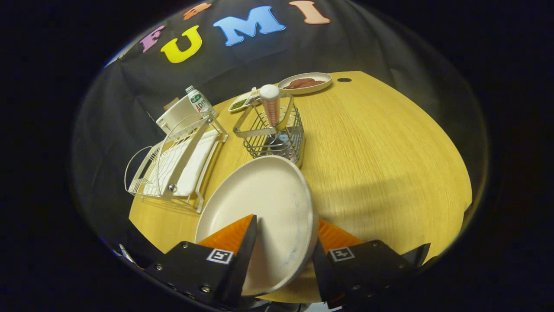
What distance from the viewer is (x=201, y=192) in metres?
0.26

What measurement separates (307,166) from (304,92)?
311mm

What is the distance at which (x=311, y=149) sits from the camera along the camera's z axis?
0.801 feet

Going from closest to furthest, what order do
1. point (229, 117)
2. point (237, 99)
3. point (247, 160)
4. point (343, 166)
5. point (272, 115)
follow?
point (272, 115)
point (343, 166)
point (247, 160)
point (229, 117)
point (237, 99)

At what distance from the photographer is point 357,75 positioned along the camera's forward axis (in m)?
0.44

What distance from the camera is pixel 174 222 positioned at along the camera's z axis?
227 millimetres

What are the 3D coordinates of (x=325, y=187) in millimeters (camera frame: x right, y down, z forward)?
(61, 41, 186)

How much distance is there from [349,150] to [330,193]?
0.09 metres

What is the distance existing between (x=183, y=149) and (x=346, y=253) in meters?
0.53

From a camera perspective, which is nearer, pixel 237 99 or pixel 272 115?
pixel 272 115

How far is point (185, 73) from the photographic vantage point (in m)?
0.53

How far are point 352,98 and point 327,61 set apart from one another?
0.53m

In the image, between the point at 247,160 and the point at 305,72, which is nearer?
the point at 247,160

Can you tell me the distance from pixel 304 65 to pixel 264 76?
0.24 meters

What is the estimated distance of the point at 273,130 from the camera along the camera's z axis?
0.16 m

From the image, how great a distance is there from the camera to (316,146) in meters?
0.24

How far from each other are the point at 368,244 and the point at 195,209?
0.961 feet

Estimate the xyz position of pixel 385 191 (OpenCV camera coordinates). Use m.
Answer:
(0.138, 0.045, 0.146)

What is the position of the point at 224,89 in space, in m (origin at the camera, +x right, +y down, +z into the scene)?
(-0.339, -0.491, 0.696)

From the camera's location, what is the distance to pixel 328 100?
0.34 m

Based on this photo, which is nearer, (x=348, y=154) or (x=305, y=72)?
(x=348, y=154)

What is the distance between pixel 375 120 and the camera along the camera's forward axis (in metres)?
0.23

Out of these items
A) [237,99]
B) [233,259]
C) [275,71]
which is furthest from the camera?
[275,71]
